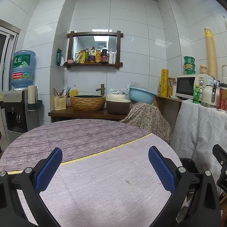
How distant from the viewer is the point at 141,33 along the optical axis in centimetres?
124.2

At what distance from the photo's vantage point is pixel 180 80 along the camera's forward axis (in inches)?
39.40

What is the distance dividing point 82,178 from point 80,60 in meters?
1.318

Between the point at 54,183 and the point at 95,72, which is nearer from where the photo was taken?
the point at 54,183

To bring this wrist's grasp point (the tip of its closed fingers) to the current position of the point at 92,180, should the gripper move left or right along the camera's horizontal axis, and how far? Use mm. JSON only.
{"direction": "left", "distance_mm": 47}

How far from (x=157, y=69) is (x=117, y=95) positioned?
0.887 metres

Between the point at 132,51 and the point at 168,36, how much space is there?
68.3cm

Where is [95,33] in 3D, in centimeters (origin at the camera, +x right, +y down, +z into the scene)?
(-21.6, -109.5, 115.1)

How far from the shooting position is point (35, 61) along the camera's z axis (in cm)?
84.9

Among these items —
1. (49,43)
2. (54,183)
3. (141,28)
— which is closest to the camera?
(54,183)

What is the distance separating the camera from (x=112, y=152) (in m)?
0.406

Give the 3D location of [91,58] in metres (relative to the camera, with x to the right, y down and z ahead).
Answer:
(-0.264, -0.688, 1.210)

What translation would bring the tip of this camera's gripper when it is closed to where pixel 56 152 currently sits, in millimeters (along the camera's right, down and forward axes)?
(-46, -1, -40)

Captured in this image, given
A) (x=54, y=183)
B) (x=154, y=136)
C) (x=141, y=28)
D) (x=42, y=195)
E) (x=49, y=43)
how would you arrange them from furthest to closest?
(x=141, y=28) > (x=49, y=43) > (x=154, y=136) > (x=54, y=183) > (x=42, y=195)

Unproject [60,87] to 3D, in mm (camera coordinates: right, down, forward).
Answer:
(-671, -335, 1233)

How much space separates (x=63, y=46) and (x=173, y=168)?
5.135 feet

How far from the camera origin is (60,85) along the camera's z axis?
1.220 m

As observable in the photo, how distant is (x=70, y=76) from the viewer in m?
1.318

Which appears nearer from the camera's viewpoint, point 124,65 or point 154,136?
point 154,136

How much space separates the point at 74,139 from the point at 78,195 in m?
0.318

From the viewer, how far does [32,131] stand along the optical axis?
486 mm

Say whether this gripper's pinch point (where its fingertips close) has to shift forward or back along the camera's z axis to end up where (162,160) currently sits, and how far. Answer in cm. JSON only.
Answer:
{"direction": "back", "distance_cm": 4.8}

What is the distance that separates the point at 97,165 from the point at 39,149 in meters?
0.251

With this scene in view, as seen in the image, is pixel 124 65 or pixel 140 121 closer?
pixel 140 121

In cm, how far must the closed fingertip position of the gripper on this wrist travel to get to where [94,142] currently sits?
36.6

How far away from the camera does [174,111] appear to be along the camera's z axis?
1.212 meters

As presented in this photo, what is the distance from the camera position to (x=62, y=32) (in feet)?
3.115
